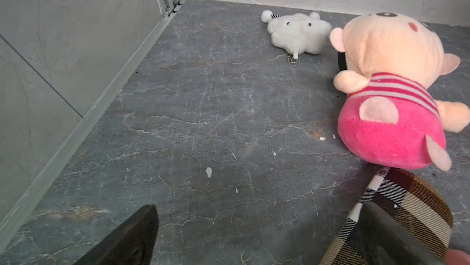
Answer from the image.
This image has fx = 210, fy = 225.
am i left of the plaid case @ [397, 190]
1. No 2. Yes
2. Yes
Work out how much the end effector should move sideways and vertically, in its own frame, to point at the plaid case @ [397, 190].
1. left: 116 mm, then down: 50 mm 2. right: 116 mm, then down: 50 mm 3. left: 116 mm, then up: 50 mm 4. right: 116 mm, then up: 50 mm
2. right: 116 mm, then down: 50 mm
